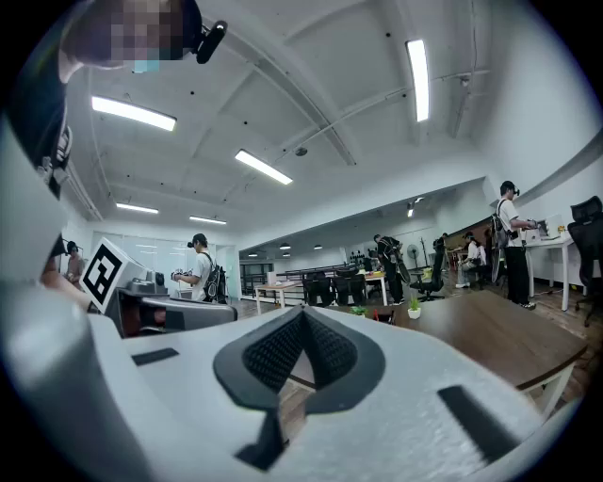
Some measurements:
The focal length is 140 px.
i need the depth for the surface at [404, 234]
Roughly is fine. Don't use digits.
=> four hundred fifty-three centimetres
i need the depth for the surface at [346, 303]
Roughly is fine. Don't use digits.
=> two hundred eighteen centimetres
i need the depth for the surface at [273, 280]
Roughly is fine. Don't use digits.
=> three hundred seventy-three centimetres
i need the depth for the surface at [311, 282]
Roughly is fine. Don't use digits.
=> two hundred forty-five centimetres
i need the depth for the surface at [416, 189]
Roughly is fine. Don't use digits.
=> two hundred thirty-three centimetres
